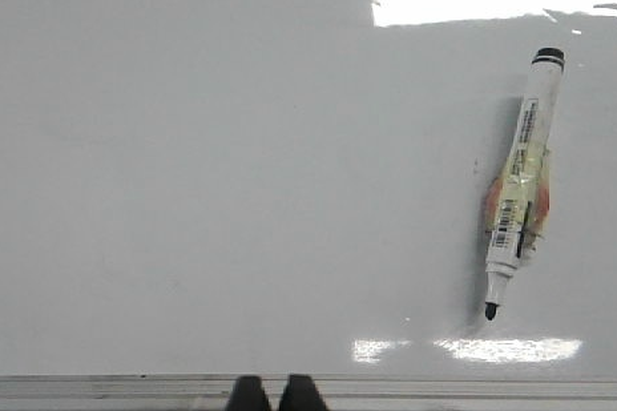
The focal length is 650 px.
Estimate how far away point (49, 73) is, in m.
0.368
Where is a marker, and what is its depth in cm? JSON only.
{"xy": [519, 196], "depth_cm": 31.4}
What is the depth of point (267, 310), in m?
0.327
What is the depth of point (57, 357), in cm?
32.6
